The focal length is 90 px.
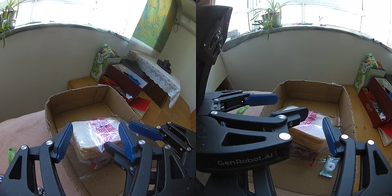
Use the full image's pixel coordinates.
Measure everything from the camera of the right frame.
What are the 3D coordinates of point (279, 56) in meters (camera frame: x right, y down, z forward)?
(-0.101, -0.282, 0.581)

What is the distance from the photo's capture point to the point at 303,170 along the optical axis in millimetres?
138

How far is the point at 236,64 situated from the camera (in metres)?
0.639

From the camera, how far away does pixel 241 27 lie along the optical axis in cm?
87.7

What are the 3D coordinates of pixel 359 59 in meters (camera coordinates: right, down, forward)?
(0.474, -0.282, 0.514)

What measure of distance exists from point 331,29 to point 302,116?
56.9 centimetres

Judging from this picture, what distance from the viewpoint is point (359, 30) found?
83.4 cm

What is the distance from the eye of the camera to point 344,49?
1.611 feet

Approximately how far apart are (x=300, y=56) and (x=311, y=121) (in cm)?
52.9

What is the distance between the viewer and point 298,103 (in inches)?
10.29

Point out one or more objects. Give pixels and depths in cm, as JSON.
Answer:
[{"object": "small mint packet", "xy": [329, 166], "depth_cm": 12.9}, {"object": "potted plant", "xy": [270, 18], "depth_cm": 32.5}]

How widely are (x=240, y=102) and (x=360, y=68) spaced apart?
758mm

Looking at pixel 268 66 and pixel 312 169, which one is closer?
pixel 312 169

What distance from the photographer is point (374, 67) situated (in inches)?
16.45

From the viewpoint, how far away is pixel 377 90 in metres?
0.419

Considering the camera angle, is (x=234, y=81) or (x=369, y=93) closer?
(x=369, y=93)

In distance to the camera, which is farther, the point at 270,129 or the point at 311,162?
the point at 311,162

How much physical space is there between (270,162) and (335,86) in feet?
0.704
